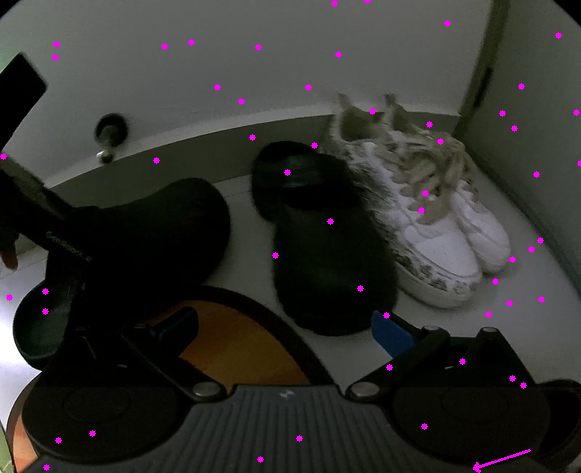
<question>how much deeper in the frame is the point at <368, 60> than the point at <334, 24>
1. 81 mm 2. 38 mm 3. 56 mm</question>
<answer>3</answer>
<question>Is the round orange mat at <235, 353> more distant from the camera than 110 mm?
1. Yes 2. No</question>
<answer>1</answer>
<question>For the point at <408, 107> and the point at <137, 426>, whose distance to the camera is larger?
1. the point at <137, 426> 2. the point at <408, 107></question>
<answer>2</answer>
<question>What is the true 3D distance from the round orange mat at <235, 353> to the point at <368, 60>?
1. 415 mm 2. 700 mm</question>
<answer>1</answer>
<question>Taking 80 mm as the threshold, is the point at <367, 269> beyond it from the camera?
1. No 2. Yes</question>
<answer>2</answer>
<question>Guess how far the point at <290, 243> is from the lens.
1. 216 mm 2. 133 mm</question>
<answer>1</answer>
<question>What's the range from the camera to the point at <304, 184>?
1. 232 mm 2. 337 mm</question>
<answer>1</answer>
